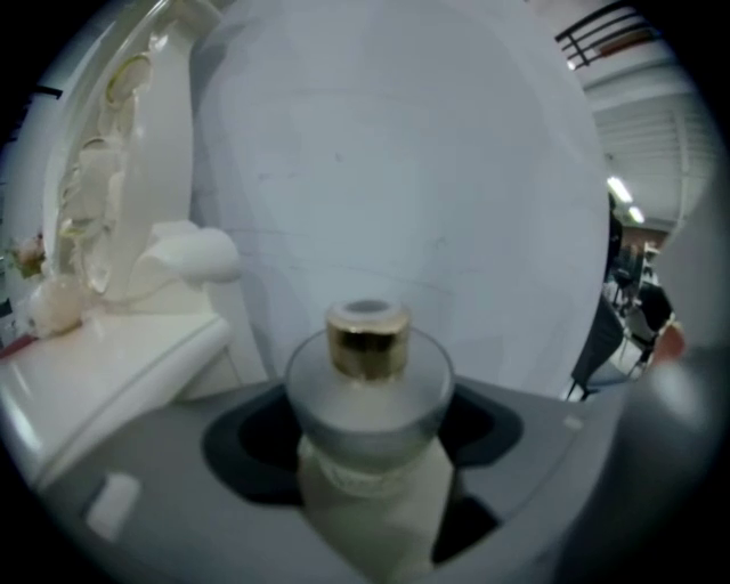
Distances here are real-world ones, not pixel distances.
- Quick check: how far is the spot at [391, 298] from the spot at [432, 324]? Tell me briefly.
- approx 44 millimeters
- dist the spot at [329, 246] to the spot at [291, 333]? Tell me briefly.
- I'd say 72 millimeters.
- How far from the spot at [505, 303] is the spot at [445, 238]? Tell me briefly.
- ~95 millimeters
